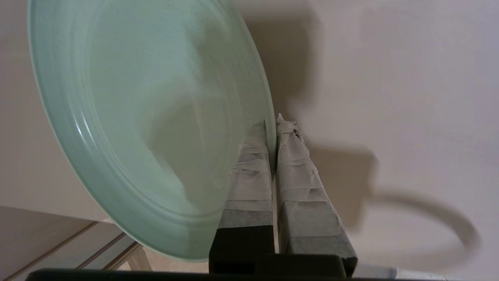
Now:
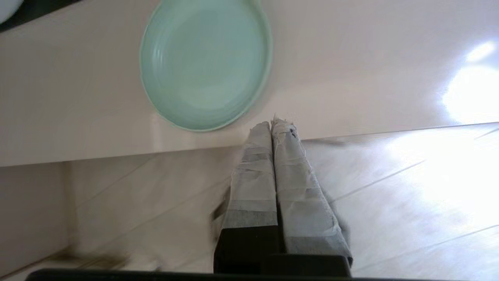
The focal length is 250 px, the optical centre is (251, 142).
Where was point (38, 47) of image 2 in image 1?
out of view
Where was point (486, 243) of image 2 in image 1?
out of view
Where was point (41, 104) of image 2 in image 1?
out of view
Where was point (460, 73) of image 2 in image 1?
out of view
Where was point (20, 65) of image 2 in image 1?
out of view
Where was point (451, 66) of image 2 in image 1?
out of view
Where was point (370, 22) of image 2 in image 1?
out of view
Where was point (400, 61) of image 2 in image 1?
out of view
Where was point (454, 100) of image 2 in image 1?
out of view
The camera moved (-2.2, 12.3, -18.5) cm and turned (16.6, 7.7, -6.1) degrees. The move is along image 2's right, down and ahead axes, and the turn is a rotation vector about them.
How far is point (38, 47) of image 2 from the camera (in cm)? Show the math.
Same point in image 1: out of view, so can't triangulate
Depth ≈ 45.8 cm
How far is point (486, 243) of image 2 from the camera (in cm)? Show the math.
Same point in image 1: out of view, so can't triangulate
Depth ≈ 95.7 cm
